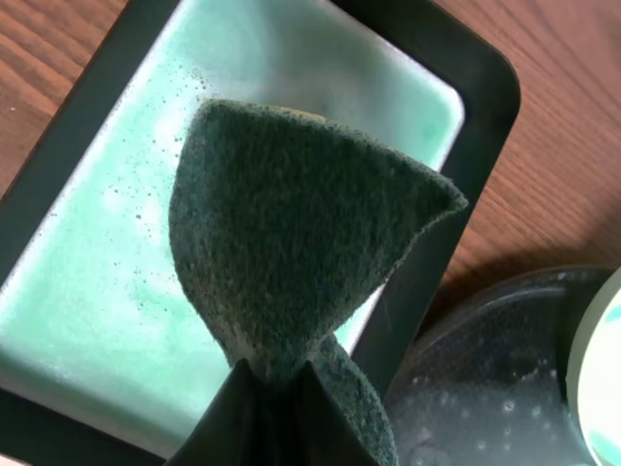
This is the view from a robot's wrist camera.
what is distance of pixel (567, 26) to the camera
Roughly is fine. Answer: 30 centimetres
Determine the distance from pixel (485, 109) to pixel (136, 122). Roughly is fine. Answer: 19 centimetres
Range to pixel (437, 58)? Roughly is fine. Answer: 25 centimetres
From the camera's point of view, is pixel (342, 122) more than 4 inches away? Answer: Yes
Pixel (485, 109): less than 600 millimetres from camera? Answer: Yes
